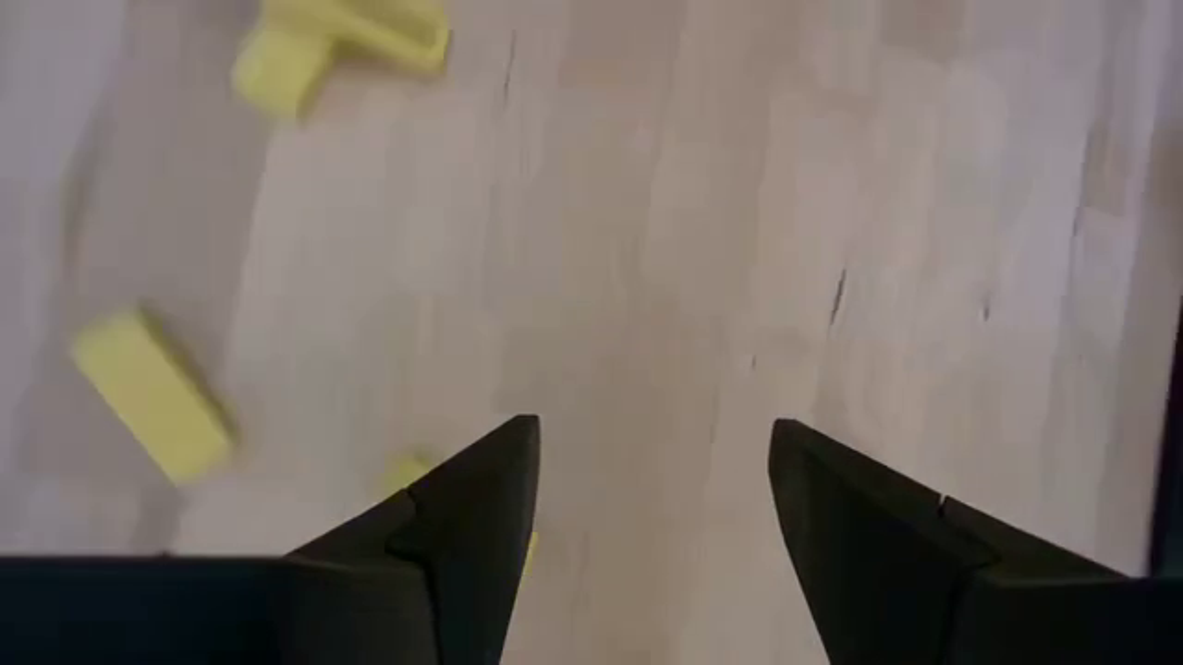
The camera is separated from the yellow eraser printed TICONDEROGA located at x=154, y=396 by 19.3 cm.
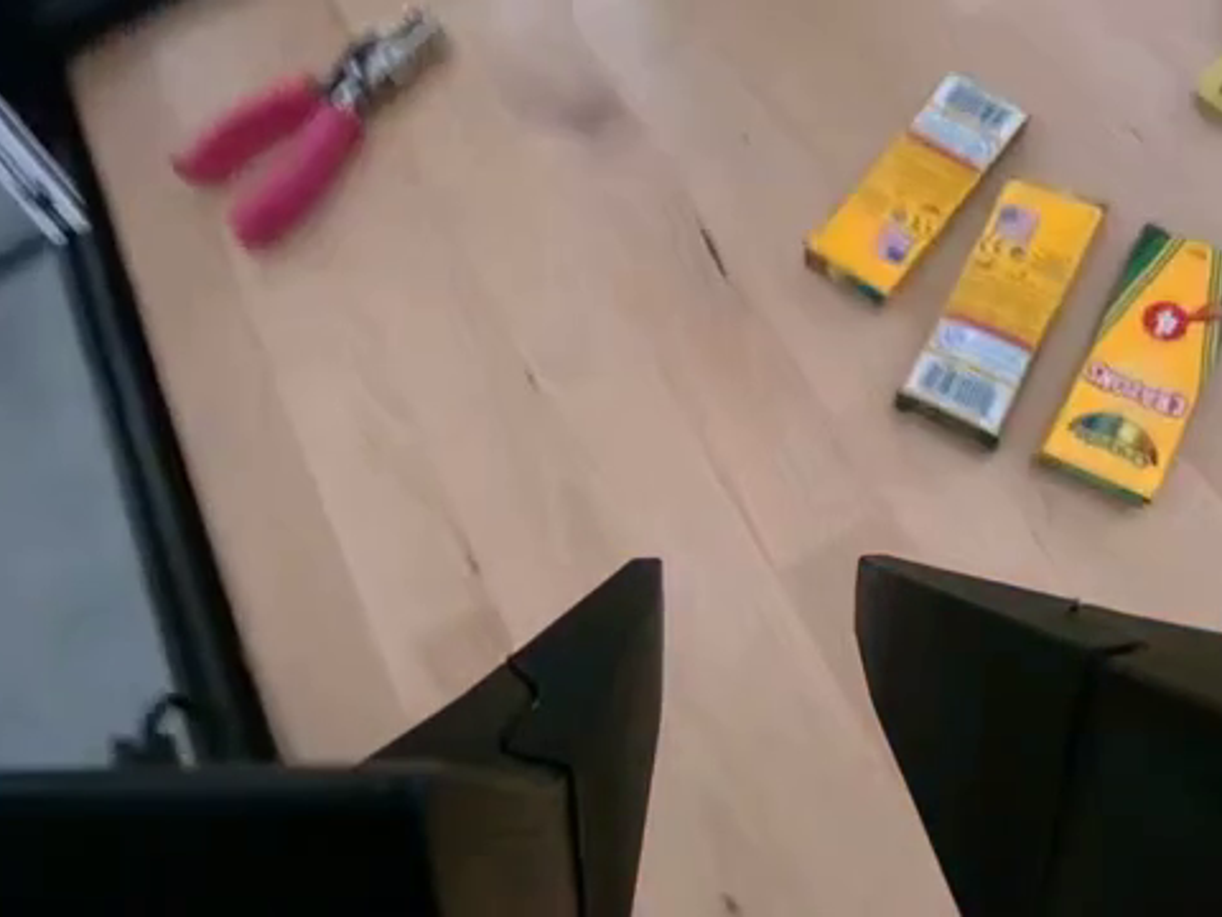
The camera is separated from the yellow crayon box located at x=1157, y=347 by 28.3 cm.
